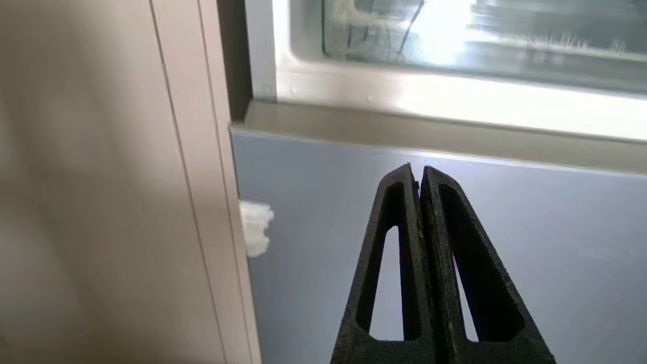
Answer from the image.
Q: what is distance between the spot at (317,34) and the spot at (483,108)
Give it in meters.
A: ~0.193 metres
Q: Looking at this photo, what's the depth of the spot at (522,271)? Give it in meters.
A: ~0.614 metres
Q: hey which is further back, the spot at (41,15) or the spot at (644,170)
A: The spot at (41,15)
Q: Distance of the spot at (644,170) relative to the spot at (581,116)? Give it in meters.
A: ~0.086 metres
